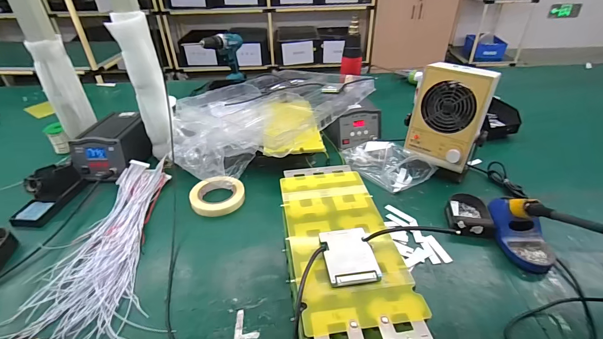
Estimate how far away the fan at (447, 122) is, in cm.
73.6
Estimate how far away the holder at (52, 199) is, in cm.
69.8
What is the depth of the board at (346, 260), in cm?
40.2
